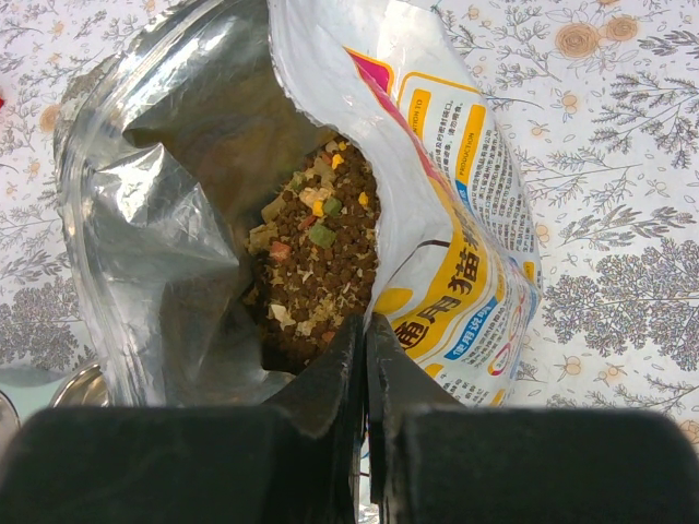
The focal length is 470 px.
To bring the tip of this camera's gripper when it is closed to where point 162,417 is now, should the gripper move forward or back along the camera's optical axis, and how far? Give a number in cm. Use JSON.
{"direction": "back", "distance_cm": 11.3}

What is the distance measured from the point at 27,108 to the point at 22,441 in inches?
28.93

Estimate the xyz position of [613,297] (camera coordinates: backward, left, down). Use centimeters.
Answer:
(-38.3, -22.0, 3.0)

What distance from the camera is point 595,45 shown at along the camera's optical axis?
1.449 ft

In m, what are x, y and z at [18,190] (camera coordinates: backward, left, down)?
(-0.588, 0.403, -0.087)

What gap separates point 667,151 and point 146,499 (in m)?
0.484

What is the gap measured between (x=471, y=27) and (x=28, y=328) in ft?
1.887

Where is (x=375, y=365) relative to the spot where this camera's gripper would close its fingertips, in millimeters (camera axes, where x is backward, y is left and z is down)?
(47, 0, 2)

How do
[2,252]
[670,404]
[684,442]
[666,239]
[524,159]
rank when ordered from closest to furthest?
[684,442] → [670,404] → [666,239] → [524,159] → [2,252]

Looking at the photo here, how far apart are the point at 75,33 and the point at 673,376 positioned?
778 mm

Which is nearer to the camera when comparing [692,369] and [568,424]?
[568,424]

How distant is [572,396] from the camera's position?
0.372m

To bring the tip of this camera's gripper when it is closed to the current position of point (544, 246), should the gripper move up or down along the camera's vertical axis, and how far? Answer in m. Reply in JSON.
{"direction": "up", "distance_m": 0.034}

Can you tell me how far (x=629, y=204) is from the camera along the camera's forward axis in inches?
15.63

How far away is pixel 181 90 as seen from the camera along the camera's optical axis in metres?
0.209

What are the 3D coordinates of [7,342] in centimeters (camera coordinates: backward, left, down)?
(-53.3, 37.9, 8.9)

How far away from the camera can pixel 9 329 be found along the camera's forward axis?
0.537m

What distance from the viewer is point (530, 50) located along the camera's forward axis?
1.502 ft

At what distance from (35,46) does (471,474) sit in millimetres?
809

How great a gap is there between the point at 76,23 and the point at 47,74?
8.0cm

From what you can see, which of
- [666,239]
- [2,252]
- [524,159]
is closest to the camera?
[666,239]

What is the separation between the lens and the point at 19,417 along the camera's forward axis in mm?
440

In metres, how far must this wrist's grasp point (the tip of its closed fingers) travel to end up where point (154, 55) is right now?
0.144

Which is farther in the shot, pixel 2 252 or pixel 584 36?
pixel 2 252

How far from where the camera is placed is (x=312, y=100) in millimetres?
156

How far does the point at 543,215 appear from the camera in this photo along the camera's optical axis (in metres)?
0.414

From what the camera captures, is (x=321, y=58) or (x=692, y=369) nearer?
(x=321, y=58)
